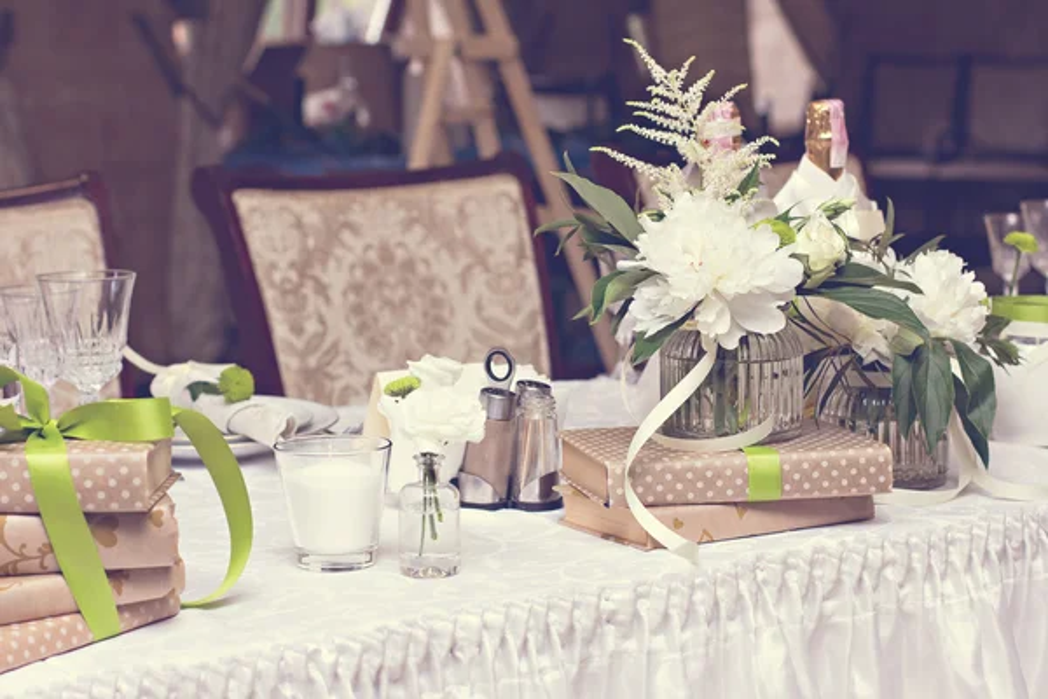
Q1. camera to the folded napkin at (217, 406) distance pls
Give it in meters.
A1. Maybe 1.737 m.

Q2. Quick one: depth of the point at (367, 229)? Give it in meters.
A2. About 2.289 m.

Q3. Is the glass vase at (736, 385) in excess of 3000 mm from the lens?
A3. No.

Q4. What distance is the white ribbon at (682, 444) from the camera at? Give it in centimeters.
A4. The camera is 151.0 cm from the white ribbon at (682, 444).

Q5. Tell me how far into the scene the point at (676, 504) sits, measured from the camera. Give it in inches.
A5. Around 58.7 in.

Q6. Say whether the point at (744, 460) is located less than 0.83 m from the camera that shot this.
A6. No.

